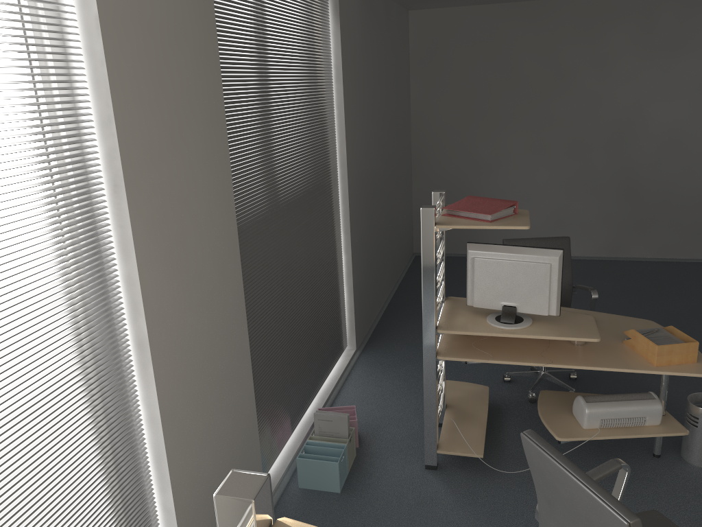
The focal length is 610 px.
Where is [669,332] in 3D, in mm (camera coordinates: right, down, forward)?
(1749, 378, 3340)

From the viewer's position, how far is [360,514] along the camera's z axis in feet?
10.6

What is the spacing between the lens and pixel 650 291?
20.5ft

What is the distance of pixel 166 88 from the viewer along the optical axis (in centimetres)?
224

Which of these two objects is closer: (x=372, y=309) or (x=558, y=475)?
(x=558, y=475)

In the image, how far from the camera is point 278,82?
349 centimetres

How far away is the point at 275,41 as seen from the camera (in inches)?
135

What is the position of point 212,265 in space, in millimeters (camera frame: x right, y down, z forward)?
(-597, 10, 2626)

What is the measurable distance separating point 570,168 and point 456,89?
64.8 inches

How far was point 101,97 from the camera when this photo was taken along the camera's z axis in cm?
195

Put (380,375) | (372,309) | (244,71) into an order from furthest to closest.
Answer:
1. (372,309)
2. (380,375)
3. (244,71)

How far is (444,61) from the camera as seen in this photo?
7226 mm

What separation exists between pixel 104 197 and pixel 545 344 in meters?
2.48

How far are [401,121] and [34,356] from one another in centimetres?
567

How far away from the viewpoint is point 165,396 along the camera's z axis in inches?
90.2

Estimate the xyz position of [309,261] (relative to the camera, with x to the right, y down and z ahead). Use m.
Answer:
(-0.28, -0.02, 4.11)

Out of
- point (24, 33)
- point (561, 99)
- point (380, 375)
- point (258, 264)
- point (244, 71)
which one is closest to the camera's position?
point (24, 33)

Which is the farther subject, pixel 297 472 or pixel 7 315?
pixel 297 472

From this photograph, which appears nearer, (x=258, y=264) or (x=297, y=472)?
(x=258, y=264)

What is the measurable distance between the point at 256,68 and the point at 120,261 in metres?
1.51

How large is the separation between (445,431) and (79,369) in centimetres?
238

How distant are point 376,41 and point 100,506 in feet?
15.2

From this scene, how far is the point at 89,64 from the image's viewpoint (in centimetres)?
192
